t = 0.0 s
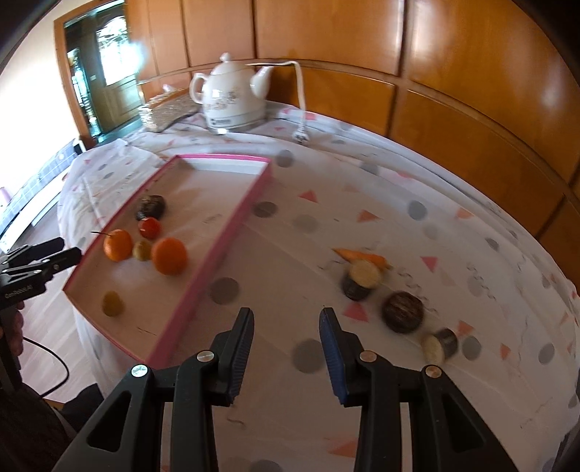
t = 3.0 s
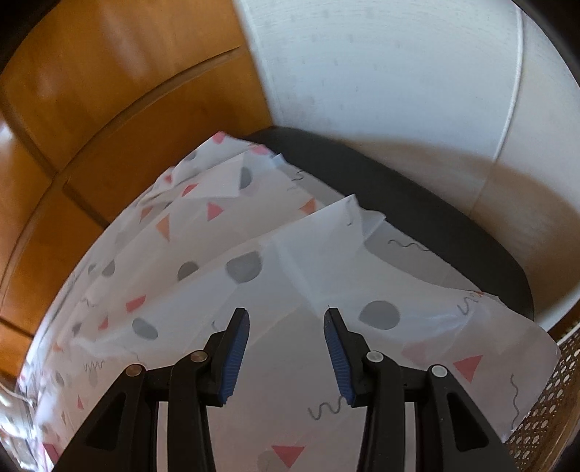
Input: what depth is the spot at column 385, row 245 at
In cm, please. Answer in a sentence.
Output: It's about 22 cm away.
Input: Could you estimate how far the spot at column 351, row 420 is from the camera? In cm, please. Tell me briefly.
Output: Maybe 13 cm.
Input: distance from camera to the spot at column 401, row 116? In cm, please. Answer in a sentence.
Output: That's 23 cm.
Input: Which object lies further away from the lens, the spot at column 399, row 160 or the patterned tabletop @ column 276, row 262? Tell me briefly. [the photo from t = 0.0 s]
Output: Probably the spot at column 399, row 160.
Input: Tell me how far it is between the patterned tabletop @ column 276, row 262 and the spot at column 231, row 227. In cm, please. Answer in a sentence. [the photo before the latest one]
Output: My estimate is 6 cm.
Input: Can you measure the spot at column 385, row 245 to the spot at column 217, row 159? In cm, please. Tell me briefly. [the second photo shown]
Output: Roughly 24 cm.
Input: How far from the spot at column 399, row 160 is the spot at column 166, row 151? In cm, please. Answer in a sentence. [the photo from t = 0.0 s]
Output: That's roughly 49 cm.
